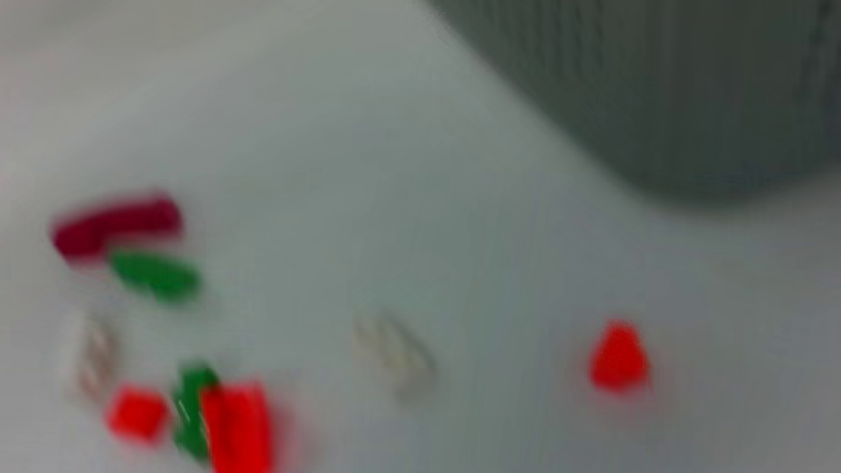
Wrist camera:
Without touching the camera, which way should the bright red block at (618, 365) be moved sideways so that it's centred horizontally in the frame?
Left

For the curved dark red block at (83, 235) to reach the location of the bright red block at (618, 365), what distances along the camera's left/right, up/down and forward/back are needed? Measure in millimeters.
188 mm right, then 49 mm down, then 73 mm back

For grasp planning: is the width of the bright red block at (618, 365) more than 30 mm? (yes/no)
No

